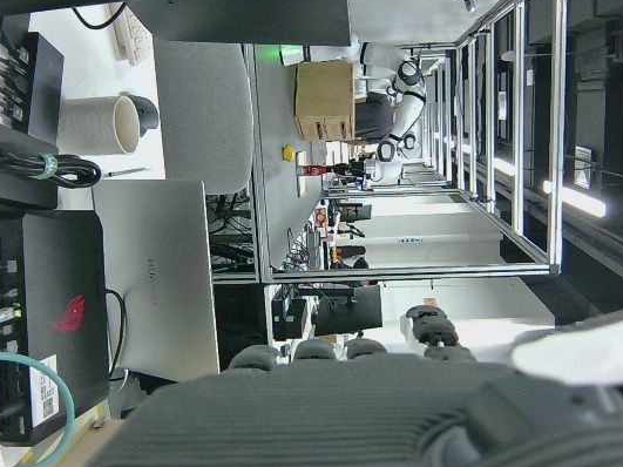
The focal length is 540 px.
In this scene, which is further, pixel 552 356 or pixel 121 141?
pixel 121 141

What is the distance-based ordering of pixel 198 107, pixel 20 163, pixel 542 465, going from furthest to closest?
pixel 198 107 → pixel 20 163 → pixel 542 465

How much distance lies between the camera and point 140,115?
2.989 feet

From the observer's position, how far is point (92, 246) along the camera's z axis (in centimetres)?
77.5

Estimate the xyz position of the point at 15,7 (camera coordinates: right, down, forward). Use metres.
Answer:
(-0.340, -0.260, 0.629)

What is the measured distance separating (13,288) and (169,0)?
0.426 m

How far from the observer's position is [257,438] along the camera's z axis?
93 mm

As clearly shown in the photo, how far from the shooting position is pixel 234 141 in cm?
121.8

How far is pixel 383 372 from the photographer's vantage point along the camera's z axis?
108 millimetres

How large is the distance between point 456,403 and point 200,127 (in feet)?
3.875

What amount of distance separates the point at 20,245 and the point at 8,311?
7.9 centimetres

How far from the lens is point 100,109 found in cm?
77.5

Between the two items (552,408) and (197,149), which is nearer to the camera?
(552,408)

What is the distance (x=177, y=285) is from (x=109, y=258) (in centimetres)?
12.0

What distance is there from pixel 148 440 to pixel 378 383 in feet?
0.139

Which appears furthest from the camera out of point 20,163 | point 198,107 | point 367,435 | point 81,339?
point 198,107

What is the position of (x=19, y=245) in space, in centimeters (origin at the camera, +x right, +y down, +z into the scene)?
(-34.8, 1.5, 66.0)

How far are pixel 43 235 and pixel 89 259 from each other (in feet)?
0.287

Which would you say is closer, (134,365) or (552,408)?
(552,408)

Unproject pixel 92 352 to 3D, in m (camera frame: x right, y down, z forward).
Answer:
(-0.306, 0.166, 0.774)

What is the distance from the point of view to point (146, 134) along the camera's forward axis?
1.012 metres

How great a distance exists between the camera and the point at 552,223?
202.8 cm

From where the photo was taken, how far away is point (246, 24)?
0.767 m
